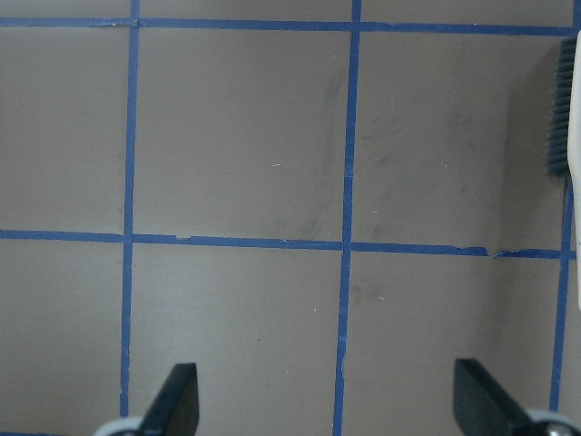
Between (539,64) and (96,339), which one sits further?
(96,339)

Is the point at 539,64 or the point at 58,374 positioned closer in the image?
the point at 539,64

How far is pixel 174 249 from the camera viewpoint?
47.2 cm

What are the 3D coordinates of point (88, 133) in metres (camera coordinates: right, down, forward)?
(-0.226, -0.096, 0.469)

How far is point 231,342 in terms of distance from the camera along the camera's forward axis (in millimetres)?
475

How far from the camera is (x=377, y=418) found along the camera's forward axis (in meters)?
0.47

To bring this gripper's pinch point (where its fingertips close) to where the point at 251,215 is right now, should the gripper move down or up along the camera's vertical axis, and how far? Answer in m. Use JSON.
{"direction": "up", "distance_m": 0.062}

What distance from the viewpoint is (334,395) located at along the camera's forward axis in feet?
1.55

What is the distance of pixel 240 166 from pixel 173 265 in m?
0.13

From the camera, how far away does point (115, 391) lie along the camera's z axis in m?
0.48

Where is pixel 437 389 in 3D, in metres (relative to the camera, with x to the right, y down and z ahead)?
(0.162, 0.189, 0.469)

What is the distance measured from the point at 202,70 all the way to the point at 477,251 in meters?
0.36

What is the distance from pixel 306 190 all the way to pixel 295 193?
1.3cm

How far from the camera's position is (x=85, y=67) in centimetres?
46.5

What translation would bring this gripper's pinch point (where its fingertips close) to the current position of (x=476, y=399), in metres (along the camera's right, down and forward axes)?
(0.044, -0.003, -0.033)

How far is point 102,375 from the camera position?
1.582ft

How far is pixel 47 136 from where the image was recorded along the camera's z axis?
47.1 cm

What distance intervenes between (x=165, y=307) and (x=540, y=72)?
1.584ft

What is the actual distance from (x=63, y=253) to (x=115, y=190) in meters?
0.10

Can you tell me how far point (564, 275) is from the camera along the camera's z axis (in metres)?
0.46

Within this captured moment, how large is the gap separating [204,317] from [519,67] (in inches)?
17.24

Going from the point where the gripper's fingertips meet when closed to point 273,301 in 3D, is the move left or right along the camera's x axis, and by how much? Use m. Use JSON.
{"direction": "left", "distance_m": 0.032}

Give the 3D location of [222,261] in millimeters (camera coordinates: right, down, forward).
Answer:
(-77, 46, 471)

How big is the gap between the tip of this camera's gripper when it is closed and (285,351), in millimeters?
326
